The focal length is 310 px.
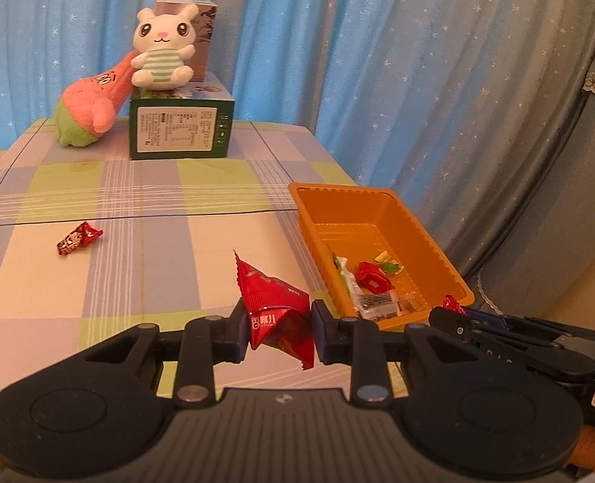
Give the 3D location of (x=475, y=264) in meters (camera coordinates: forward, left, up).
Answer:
(1.349, -0.887, -0.119)

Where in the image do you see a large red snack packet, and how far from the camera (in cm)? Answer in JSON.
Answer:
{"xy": [275, 304], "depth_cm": 13.9}

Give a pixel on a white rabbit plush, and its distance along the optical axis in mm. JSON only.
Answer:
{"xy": [164, 49], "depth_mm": 451}

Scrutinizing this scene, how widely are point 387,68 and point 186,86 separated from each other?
2.011 feet

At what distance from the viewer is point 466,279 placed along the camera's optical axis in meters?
1.395

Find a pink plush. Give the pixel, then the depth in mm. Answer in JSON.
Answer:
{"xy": [94, 102], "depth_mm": 475}

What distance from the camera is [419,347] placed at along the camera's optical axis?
0.269 ft

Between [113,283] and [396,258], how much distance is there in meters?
0.449

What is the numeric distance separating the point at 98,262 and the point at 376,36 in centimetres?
92.8

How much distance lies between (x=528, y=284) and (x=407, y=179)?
2.285 ft

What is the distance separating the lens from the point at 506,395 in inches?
2.07

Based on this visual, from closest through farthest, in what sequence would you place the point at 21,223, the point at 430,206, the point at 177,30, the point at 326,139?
the point at 21,223 → the point at 177,30 → the point at 326,139 → the point at 430,206

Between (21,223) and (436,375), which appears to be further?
(21,223)

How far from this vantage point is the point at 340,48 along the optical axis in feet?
2.530

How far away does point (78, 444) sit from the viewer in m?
0.037

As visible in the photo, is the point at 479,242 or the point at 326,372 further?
the point at 479,242

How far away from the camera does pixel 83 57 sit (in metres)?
0.629

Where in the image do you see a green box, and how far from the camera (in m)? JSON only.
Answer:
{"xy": [180, 129], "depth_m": 0.538}

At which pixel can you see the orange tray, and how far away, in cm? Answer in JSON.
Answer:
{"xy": [440, 255], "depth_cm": 45.3}

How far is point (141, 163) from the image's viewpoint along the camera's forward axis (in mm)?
530

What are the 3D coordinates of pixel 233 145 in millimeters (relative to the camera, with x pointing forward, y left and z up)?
(676, 148, 221)

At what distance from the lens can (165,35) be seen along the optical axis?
1.433 ft
